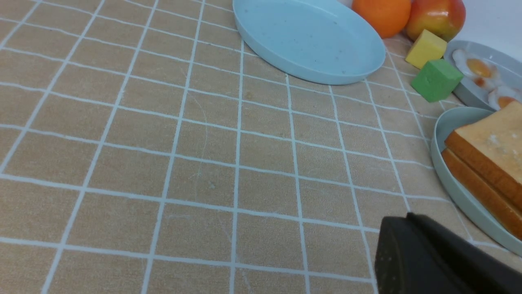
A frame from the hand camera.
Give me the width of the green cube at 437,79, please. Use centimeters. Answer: 4.4
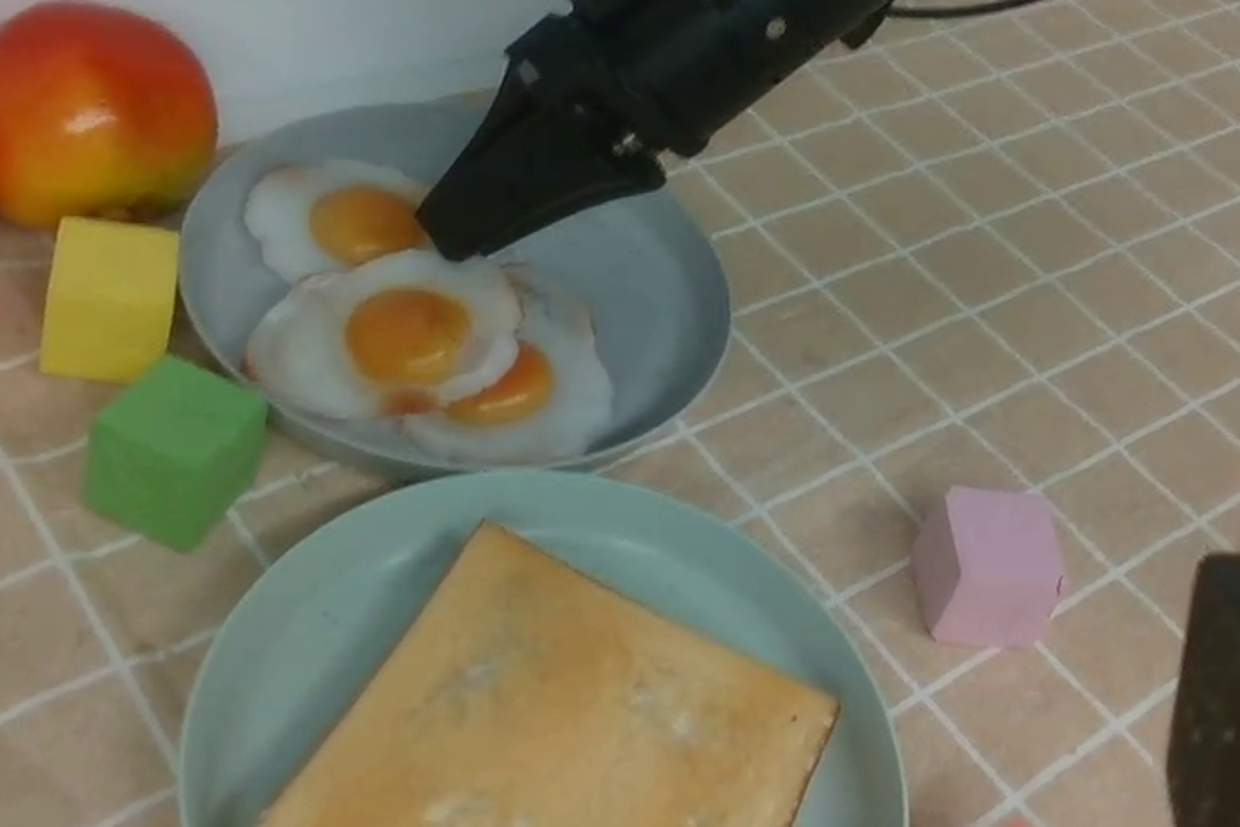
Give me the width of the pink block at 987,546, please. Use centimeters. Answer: 4.6
